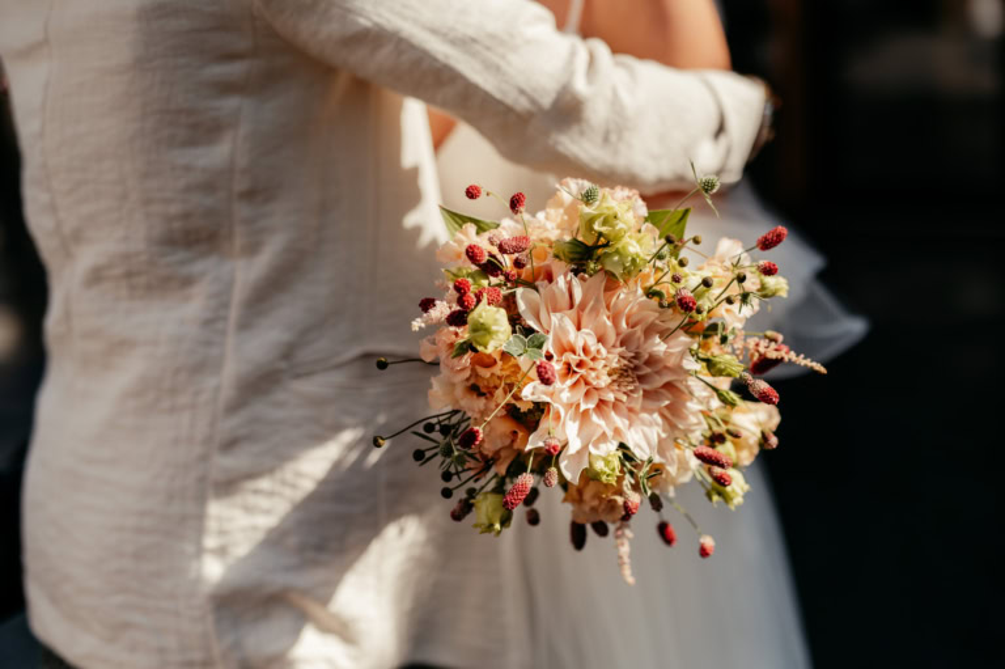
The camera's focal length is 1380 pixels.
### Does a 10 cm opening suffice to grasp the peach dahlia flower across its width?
no

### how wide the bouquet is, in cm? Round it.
34 cm

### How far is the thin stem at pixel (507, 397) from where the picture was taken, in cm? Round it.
110 cm

